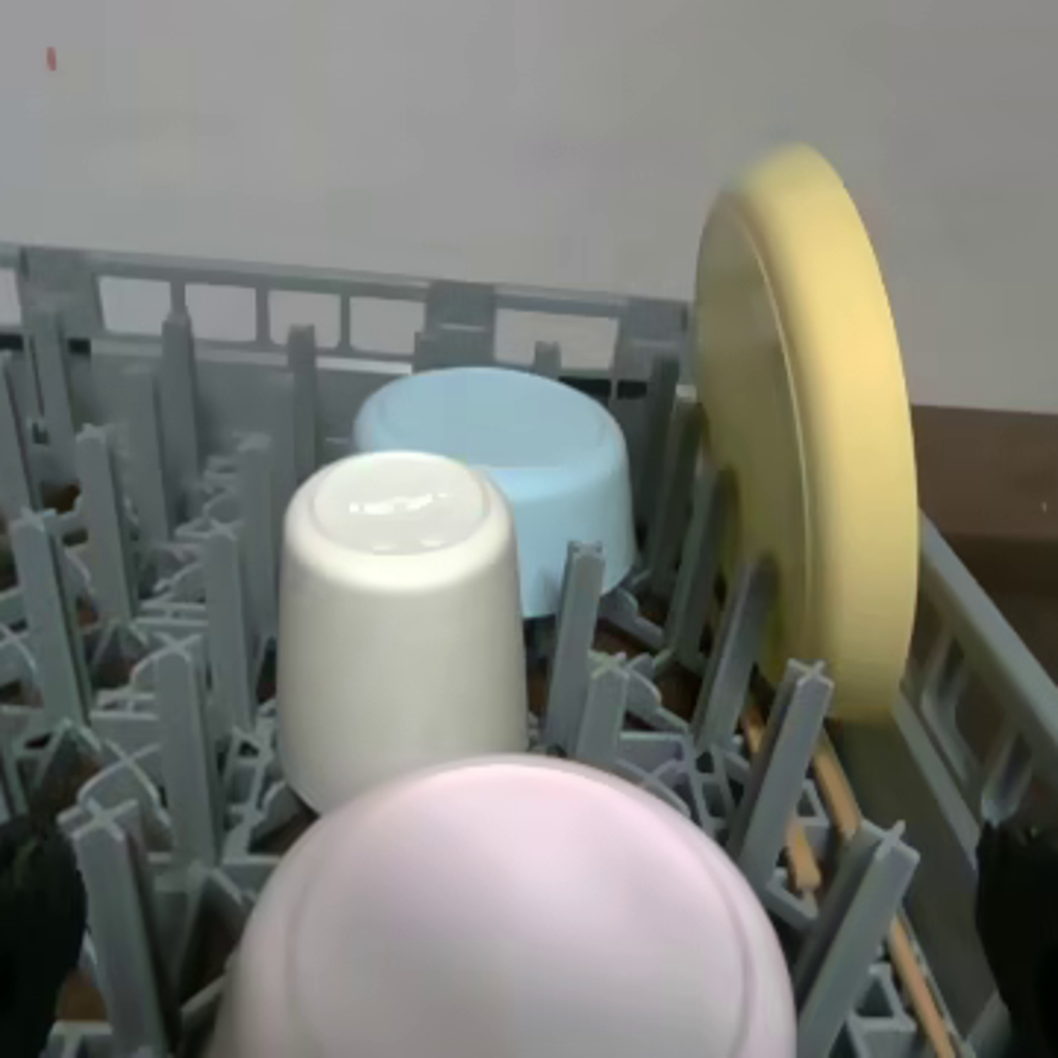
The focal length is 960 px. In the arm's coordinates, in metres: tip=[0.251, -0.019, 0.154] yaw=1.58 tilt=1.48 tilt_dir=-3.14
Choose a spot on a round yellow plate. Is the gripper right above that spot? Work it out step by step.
Round yellow plate: at (809, 442)
Going straight down, the gripper lands: below the image
Gap right in the image ≈ 0.082 m
Gap up in the image ≈ 0.172 m
Image right, in the arm's axes = (cos(yaw), sin(yaw)) = (cos(1.58), sin(1.58)) = (-0.009, 1.000)
Image up, in the arm's axes = (-sin(yaw), cos(yaw)) = (-1.000, -0.009)
Move = gap right × image right + gap up × image up = 0.082 × (-0.009, 1.000) + 0.172 × (-1.000, -0.009) = (-0.173, 0.080) m
Goal = tip + move = (0.251, -0.019) + (-0.173, 0.080) = (0.078, 0.061) m
Distance to move = √((-0.173)² + 0.080²) = 0.191 m
Lined up (within 0.02 m)? 0.191 ≥ 0.02, so no
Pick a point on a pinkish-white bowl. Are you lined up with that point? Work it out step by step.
Pinkish-white bowl: at (501, 912)
Going straight down, the gripper lands: below the image
Gap right in the image ≈ 0.005 m
Gap up in the image ≈ 0.051 m
Image right, in the arm's axes = (cos(yaw), sin(yaw)) = (cos(1.58), sin(1.58)) = (-0.009, 1.000)
Image up, in the arm's axes = (-sin(yaw), cos(yaw)) = (-1.000, -0.009)
Move = gap right × image right + gap up × image up = 0.005 × (-0.009, 1.000) + 0.051 × (-1.000, -0.009) = (-0.051, 0.005) m
Goal = tip + move = (0.251, -0.019) + (-0.051, 0.005) = (0.200, -0.014) m
Distance to move = √((-0.051)² + 0.005²) = 0.051 m
Lined up (within 0.02 m)? 0.051 ≥ 0.02, so no
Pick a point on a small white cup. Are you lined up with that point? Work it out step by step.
Small white cup: at (404, 636)
Going straight down, the gripper lands: below the image
Gap right in the image ≈ -0.022 m
Gap up in the image ≈ 0.131 m
Image right, in the arm's axes = (cos(yaw), sin(yaw)) = (cos(1.58), sin(1.58)) = (-0.009, 1.000)
Image up, in the arm's axes = (-sin(yaw), cos(yaw)) = (-1.000, -0.009)
Move = gap right × image right + gap up × image up = -0.022 × (-0.009, 1.000) + 0.131 × (-1.000, -0.009) = (-0.131, -0.023) m
Goal = tip + move = (0.251, -0.019) + (-0.131, -0.023) = (0.120, -0.042) m
Distance to move = √((-0.131)² + (-0.023)²) = 0.133 m
Lined up (within 0.02 m)? 0.133 ≥ 0.02, so no
